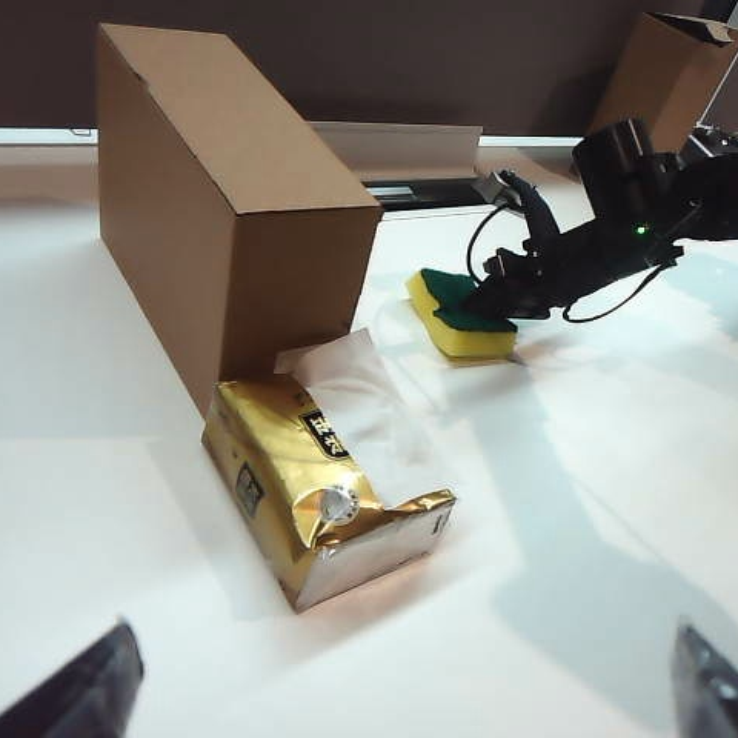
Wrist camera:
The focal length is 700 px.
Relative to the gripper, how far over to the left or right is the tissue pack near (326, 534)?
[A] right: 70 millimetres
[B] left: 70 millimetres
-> [B]
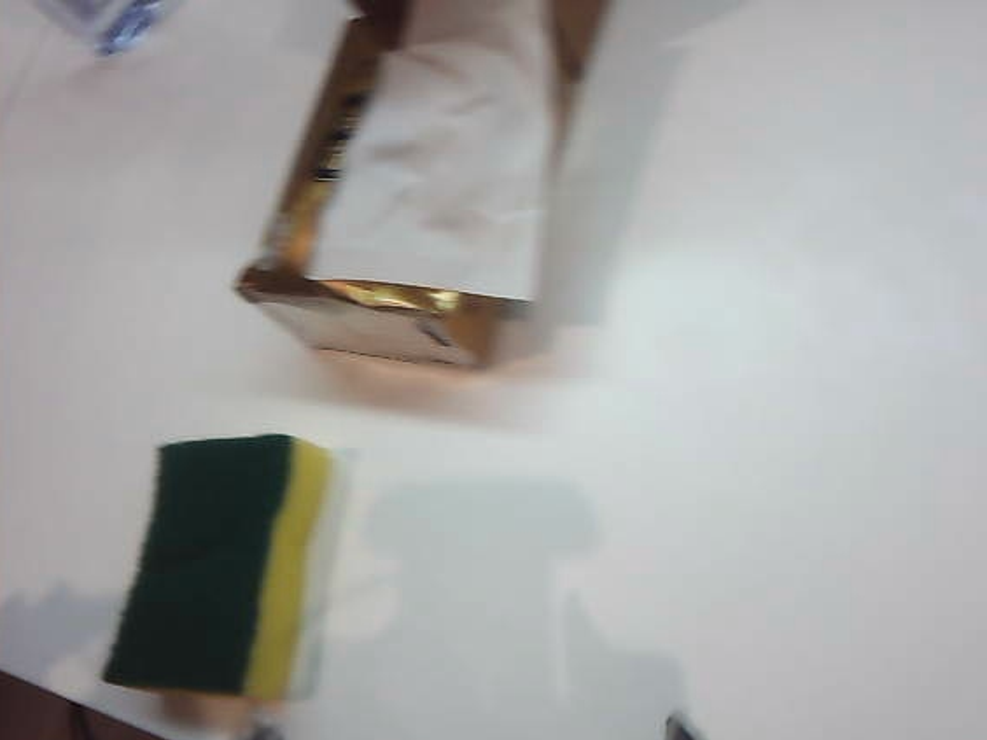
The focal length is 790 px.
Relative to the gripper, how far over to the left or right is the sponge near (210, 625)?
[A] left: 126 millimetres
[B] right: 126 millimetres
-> [A]
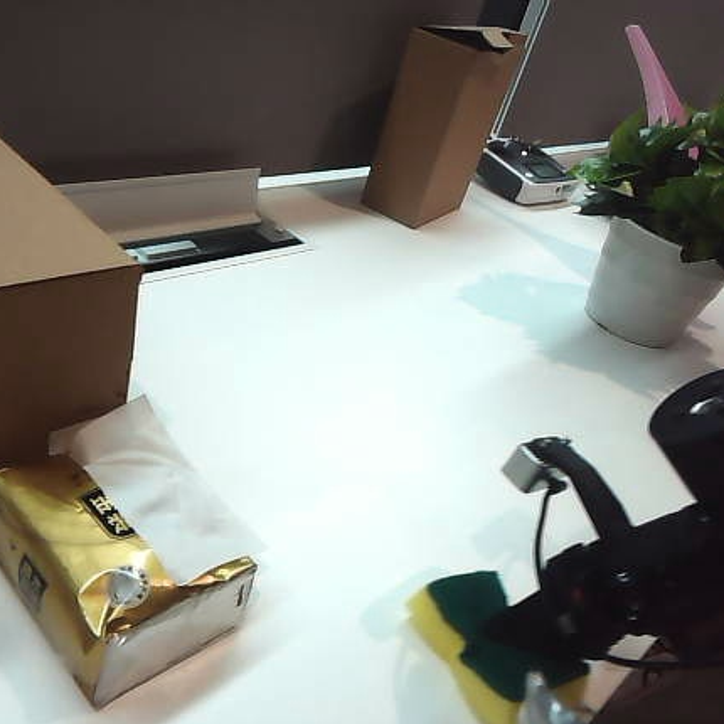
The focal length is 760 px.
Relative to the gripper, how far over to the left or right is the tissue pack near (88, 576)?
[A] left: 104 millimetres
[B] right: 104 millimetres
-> [A]
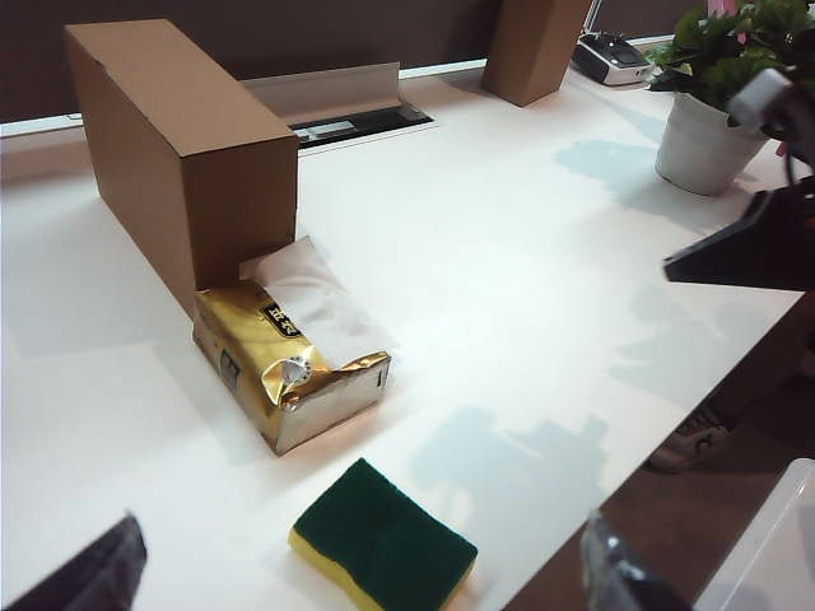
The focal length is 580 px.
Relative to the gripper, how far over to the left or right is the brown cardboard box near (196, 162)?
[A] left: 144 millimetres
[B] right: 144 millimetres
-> [A]
